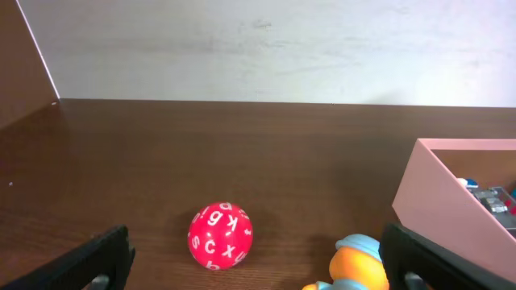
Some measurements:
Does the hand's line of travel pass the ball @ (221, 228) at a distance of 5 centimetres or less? Nope.
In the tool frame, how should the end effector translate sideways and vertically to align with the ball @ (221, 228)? Left 3.2 centimetres, down 9.4 centimetres.
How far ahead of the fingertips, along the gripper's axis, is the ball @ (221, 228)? Approx. 10.3 centimetres.
